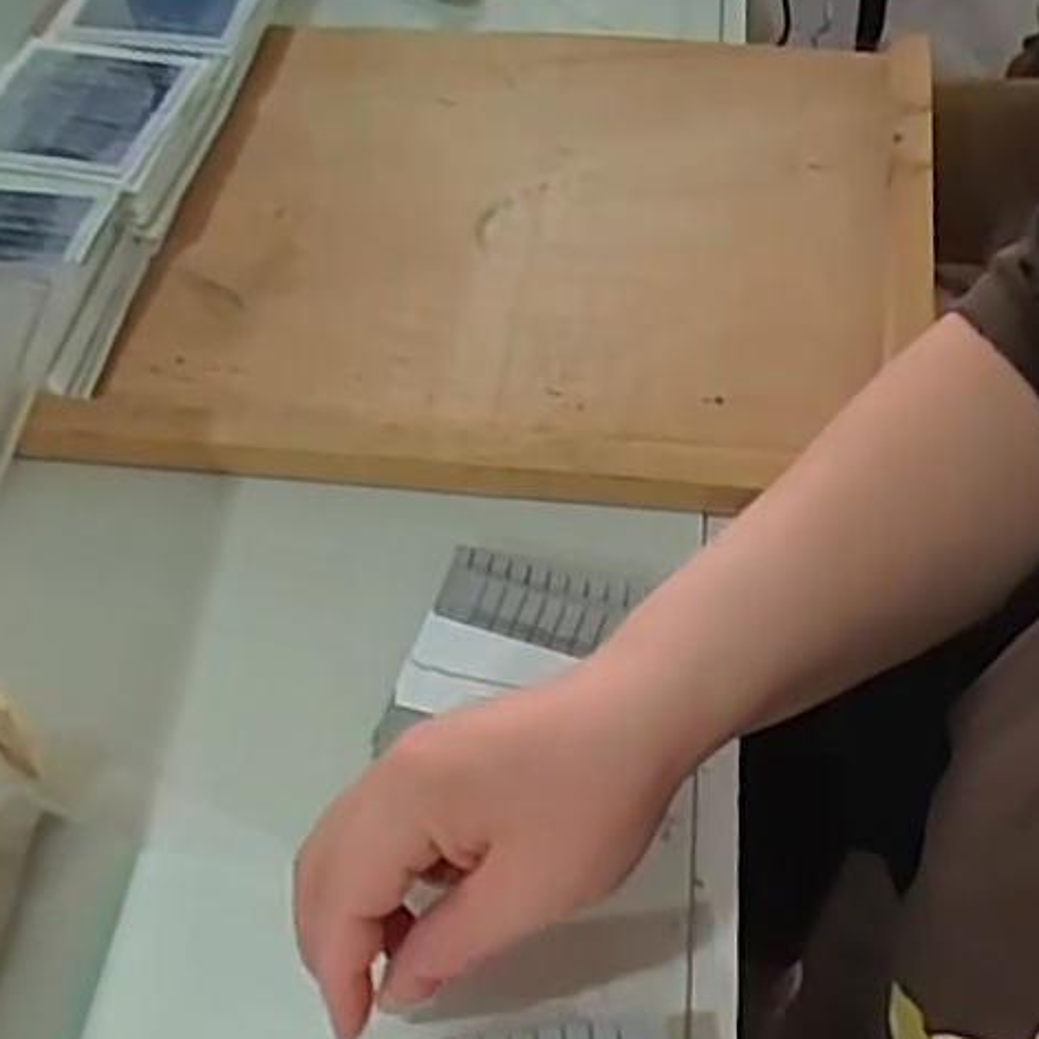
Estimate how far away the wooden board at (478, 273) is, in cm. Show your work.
Edge pixels: (149, 272), (936, 301)
Physical size ≈ 37.0 cm
Apparent size = √((936 − 149)² + (301 − 272)²) = 788 px
Focal length ≈ 1290 px
Distance = focal length × physical size ÷ apparent size = 1290 × 37.0 ÷ 788 = 60.6 cm
